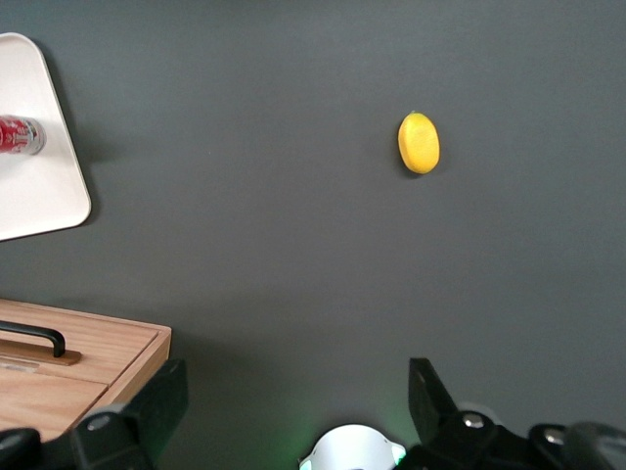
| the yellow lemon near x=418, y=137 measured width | 5.2 cm |
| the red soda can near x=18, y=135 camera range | 47.7 cm |
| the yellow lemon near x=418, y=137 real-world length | 8.4 cm |
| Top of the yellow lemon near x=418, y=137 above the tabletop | 3.9 cm |
